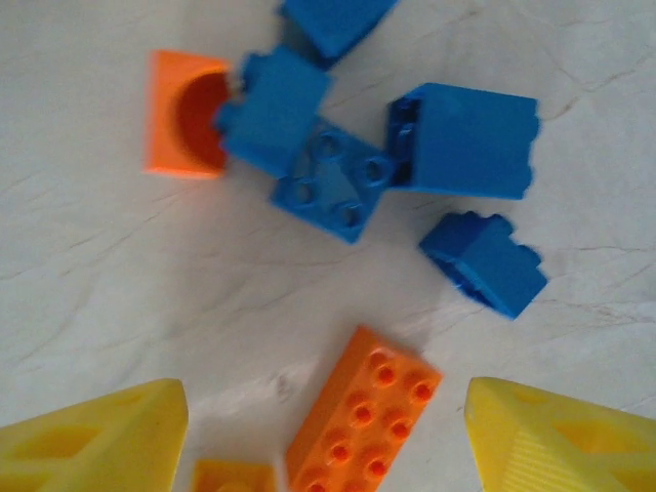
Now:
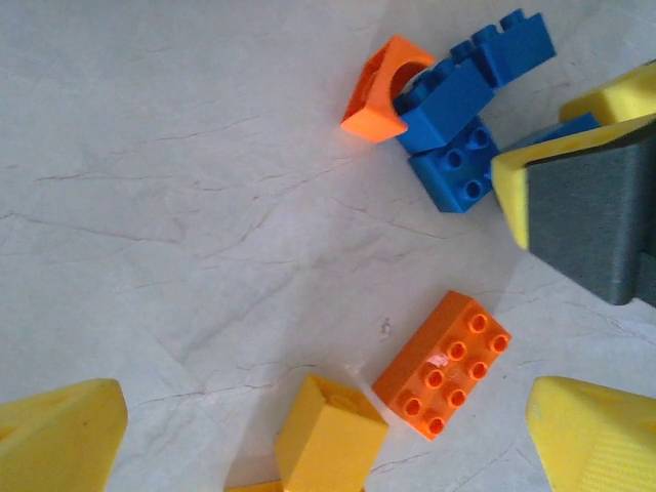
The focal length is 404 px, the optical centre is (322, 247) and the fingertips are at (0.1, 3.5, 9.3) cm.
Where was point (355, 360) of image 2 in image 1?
[254, 430]
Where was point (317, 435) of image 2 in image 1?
out of view
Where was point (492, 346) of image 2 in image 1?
[411, 399]
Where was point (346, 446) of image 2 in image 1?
out of view
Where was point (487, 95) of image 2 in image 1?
[321, 85]
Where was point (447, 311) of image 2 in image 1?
[352, 357]
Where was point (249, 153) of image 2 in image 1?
[40, 221]
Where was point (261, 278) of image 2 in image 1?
[103, 366]
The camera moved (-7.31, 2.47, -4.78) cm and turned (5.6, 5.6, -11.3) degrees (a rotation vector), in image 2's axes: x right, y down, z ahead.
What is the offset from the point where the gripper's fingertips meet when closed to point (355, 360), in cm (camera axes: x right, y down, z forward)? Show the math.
Match in image 1: (254, 430)
Lens distortion: small
Without the rotation = (254, 430) rotated by (-5.6, -5.6, 11.3) degrees = (167, 463)
Disparity in x = 167 − 355 = -188 px
Pixels from centre = 167 − 322 = -155 px
Depth = (focal length × move right − pixels from centre × move ahead) / disparity = (404 × (-7.31) − (-155) × (-4.78)) / (-188) = (-2953.24 − 740.9) / (-188) = -3694.14 / (-188) = 19.6 cm
Right of the camera = (x − centre x) × depth / focal length = (355 − 322) × 19.6 / 404 = 1.6 cm
Down from the camera = (y − centre y) × depth / focal length = (360 − 247) × 19.6 / 404 = 5.5 cm
From the fingertips = (right, down, depth) − fingertips = (1.6, 5.5, 19.6) − (0.1, 3.5, 9.3) = (1.5, 2.0, 10.3) cm
Would the fingertips close on that exact spot? no
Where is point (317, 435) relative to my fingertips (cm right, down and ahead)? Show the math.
Match in image 1: out of view, so can't triangulate
Estimated depth ≈ 15.8 cm
Right of the camera = (x − centre x) × depth / focal length = (317 − 322) × 15.8 / 404 = -0.2 cm
Down from the camera = (y − centre y) × depth / focal length = (435 − 247) × 15.8 / 404 = 7.4 cm
From the fingertips = (right, down, depth) − fingertips = (-0.2, 7.4, 15.8) − (0.1, 3.5, 9.3) = (-0.3, 3.9, 6.5) cm
Would the fingertips close on that exact spot? no
